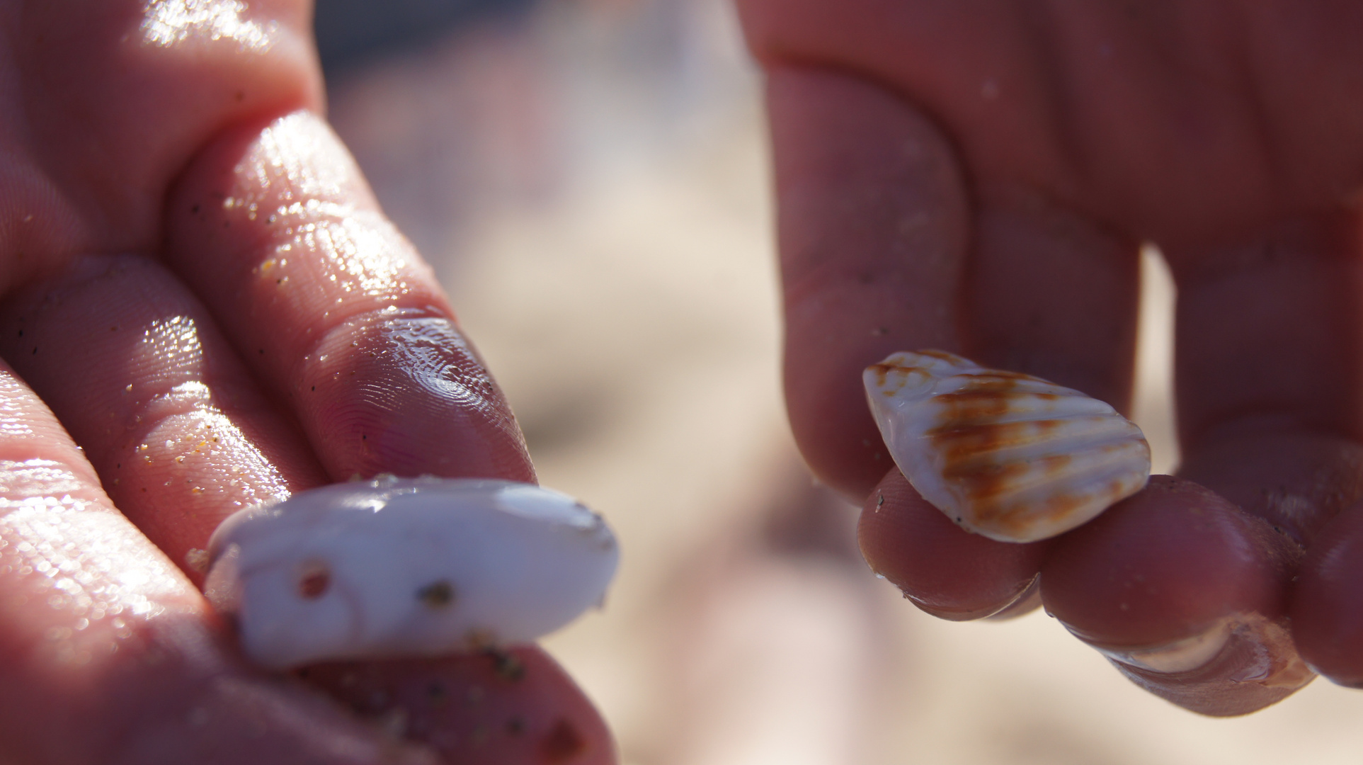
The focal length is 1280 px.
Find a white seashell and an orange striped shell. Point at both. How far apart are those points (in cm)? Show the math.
White seashell: pixel (405, 567), depth ≈ 8.8 cm
Orange striped shell: pixel (1002, 443), depth ≈ 9.8 cm
Gap in the image plane ≈ 4.4 cm
Depth gap = 9.8 - 8.8 = 1.0 cm
Straight-line distance = √(gap in the image plane² + depth gap²) = √(4.4² + 1.0²) = 4.5 cm
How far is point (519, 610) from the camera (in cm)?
8.8
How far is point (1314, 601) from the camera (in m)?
0.091
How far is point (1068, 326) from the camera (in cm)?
13.2
